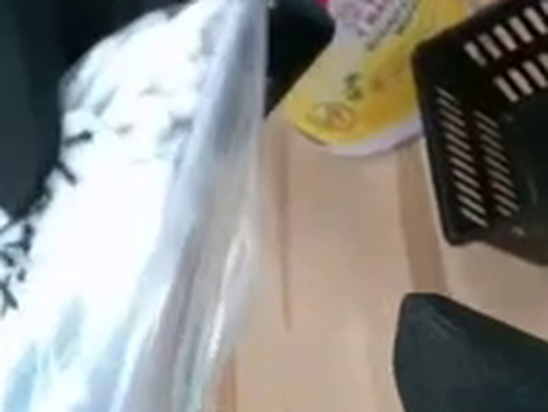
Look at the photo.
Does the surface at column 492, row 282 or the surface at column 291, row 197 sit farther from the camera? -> the surface at column 291, row 197
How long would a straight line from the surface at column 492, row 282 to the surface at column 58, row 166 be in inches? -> 11.6 in
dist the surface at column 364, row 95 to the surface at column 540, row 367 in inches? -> 14.8 in
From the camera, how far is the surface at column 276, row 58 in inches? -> 10.1 in
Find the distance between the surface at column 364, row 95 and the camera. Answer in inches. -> 18.2 in
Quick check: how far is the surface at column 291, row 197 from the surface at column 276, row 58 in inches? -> 10.7 in
